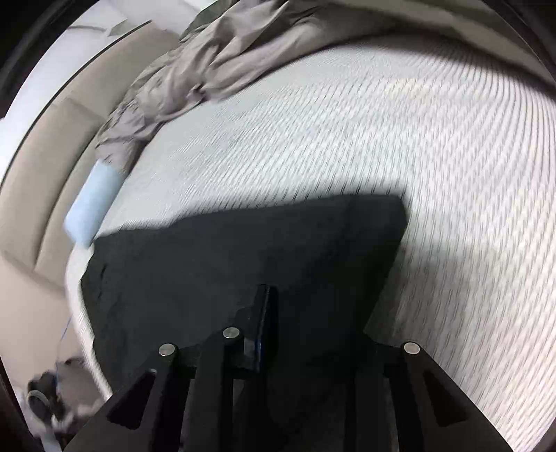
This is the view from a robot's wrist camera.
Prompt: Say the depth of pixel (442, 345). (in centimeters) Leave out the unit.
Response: 7.4

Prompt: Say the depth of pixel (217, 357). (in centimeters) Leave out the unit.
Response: 6.3

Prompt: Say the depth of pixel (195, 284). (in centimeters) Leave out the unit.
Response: 15.6

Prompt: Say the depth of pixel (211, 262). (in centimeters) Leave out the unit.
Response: 15.9

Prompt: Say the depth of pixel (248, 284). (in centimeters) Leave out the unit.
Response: 13.6

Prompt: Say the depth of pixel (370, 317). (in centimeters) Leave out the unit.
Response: 9.9

